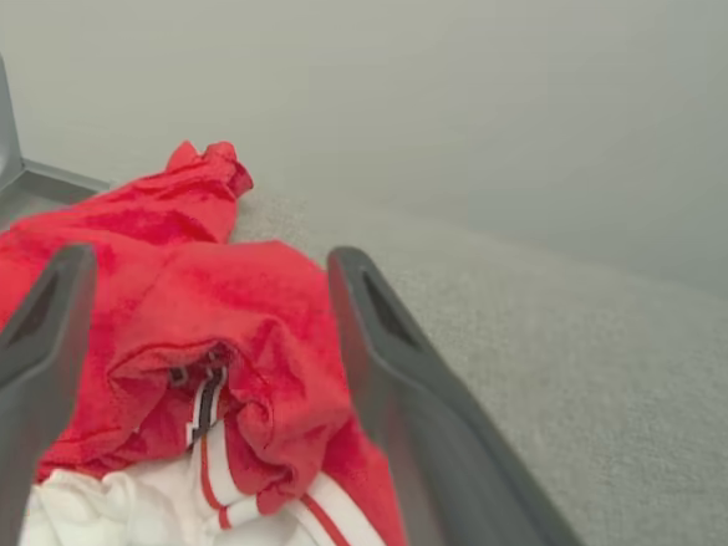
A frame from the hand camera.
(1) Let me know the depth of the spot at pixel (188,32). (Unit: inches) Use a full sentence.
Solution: Seen from the camera, the spot at pixel (188,32) lies at a depth of 24.2 inches.
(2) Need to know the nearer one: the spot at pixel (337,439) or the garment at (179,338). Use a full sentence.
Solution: In this photo, of the spot at pixel (337,439) and the garment at (179,338), the one closer to the camera is the garment at (179,338).
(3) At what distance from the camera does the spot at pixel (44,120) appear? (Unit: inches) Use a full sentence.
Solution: The camera depth at the spot at pixel (44,120) is 29.0 inches.
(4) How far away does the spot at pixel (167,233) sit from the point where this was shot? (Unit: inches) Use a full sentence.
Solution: The camera depth at the spot at pixel (167,233) is 11.8 inches.
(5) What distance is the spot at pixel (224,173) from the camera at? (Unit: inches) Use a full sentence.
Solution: Relative to the camera, the spot at pixel (224,173) sits at a depth of 13.4 inches.
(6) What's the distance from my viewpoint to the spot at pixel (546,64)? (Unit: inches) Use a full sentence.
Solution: In camera coordinates, the spot at pixel (546,64) has a depth of 22.6 inches.
